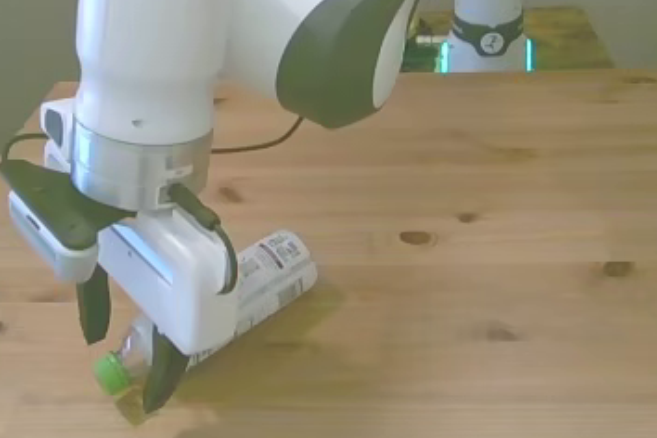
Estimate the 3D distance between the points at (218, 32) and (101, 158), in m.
0.104
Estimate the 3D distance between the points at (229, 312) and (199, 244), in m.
0.054
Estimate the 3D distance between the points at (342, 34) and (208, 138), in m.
0.110
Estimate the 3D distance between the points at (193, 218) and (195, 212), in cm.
0.3
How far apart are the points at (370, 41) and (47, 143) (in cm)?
25.2
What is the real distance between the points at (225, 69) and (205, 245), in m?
0.123
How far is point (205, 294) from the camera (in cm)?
44.1
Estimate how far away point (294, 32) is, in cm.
46.0
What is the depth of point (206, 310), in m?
0.446
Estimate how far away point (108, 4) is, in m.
0.399
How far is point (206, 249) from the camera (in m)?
0.437
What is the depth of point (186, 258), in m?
0.431
